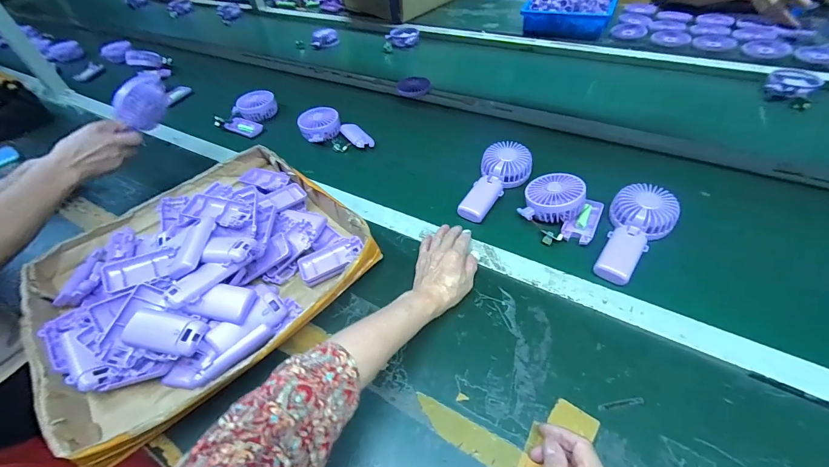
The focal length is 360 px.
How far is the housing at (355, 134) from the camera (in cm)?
76.7
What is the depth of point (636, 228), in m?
0.490
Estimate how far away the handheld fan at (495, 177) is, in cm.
60.1
